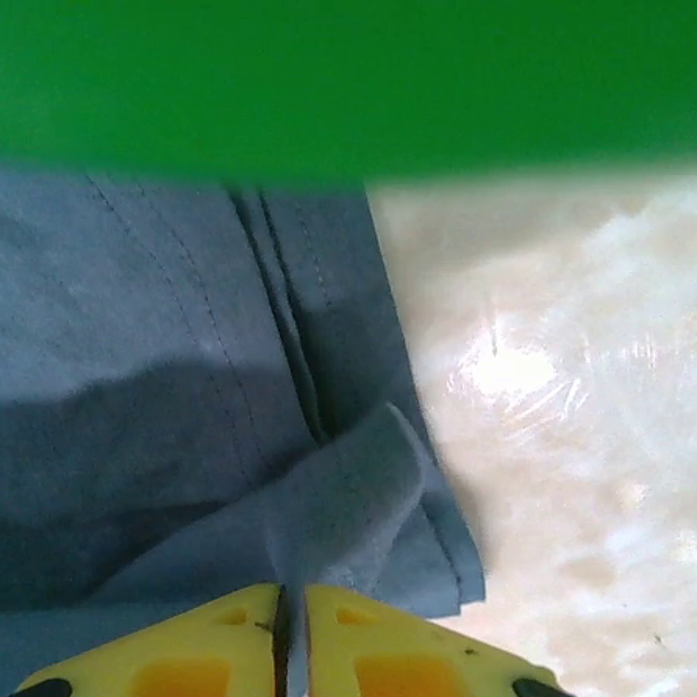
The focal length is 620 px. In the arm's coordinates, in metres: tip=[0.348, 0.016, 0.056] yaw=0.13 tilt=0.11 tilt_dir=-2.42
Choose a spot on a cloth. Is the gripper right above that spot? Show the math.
Cloth: at (97, 402)
Spot straight below the gripper: (312, 446)
Offset right in the picture ≈ -0.047 m
Offset up in the picture ≈ 0.007 m
Picture right, in the arm's axes = (cos(yaw), sin(yaw)) = (cos(0.13), sin(0.13)) = (0.992, 0.130)
Picture up, in the arm's axes = (-sin(yaw), cos(yaw)) = (-0.130, 0.992)
Move = offset right × picture right + offset up × picture up = -0.047 × (0.992, 0.130) + 0.007 × (-0.130, 0.992) = (-0.048, 0.001) m
New position = tip + move = (0.348, 0.016) + (-0.048, 0.001) = (0.300, 0.017) m
Length of the move = √((-0.048)² + 0.001²) = 0.048 m
Lined up (within 0.02 m)? 0.048 ≥ 0.02, so no
